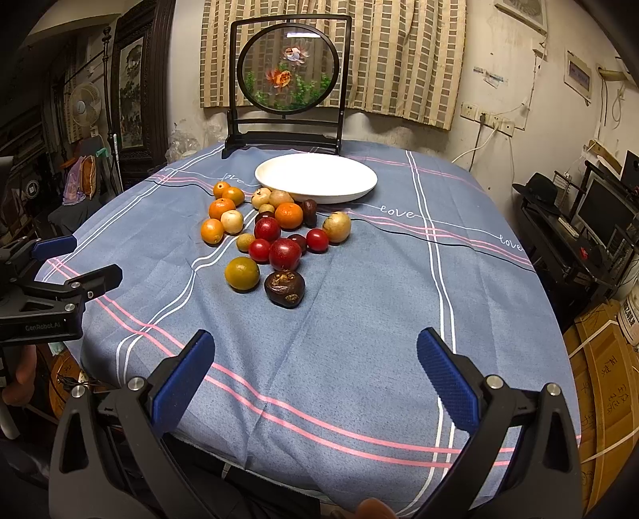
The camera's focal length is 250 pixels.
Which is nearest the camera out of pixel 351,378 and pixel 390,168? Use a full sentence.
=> Between pixel 351,378 and pixel 390,168, the one that comes first in depth is pixel 351,378.
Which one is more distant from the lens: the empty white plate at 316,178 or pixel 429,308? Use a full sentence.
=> In this photo, of the empty white plate at 316,178 and pixel 429,308, the more distant one is the empty white plate at 316,178.
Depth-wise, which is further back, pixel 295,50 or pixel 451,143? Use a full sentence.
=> Between pixel 295,50 and pixel 451,143, the more distant from the lens is pixel 451,143.
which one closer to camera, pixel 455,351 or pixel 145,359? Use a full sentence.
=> Of pixel 455,351 and pixel 145,359, the lower depth value goes to pixel 145,359.
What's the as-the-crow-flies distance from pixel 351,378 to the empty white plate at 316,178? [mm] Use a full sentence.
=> Measured point to point, pixel 351,378 and the empty white plate at 316,178 are 444 mm apart.
